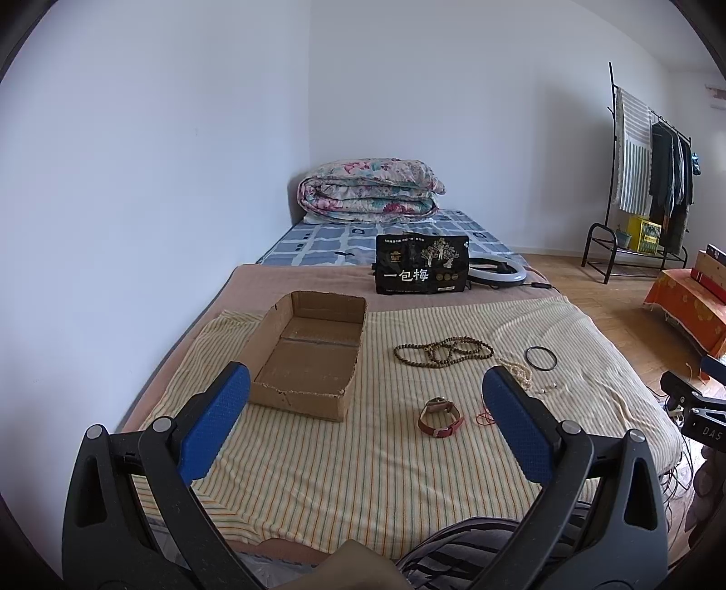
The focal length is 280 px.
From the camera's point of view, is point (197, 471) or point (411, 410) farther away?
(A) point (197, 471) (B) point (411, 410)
B
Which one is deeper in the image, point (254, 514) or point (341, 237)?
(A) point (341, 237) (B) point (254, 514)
A
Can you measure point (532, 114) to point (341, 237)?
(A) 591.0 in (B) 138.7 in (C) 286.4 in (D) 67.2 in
D
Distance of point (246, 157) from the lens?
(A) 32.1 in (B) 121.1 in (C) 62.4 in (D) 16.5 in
A
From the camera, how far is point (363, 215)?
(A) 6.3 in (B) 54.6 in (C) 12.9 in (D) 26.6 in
B
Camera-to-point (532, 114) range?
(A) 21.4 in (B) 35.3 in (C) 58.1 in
C
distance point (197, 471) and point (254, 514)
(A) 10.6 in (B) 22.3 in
A
